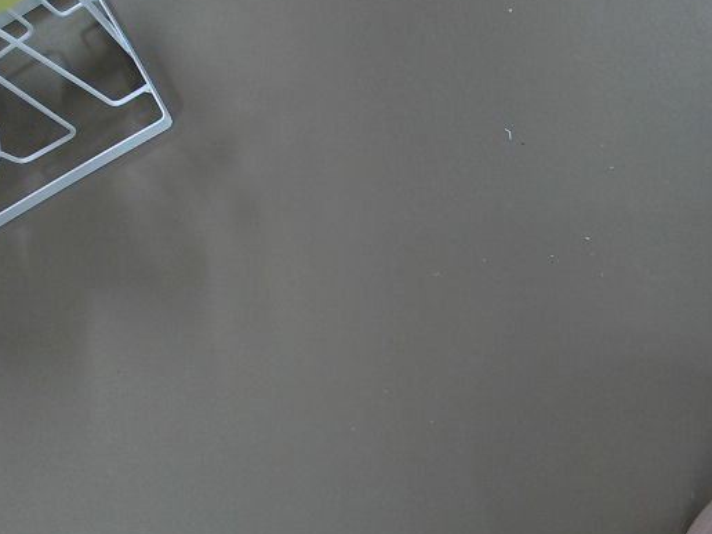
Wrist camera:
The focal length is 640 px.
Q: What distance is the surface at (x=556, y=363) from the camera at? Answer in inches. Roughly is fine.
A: 16 inches.
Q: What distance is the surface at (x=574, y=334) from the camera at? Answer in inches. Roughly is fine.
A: 16 inches.
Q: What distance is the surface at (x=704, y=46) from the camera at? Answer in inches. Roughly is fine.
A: 17 inches.
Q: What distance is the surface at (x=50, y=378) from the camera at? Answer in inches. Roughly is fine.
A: 17 inches.
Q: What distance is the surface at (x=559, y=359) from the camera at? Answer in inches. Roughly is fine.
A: 16 inches.
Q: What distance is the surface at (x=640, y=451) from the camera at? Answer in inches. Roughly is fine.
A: 15 inches.
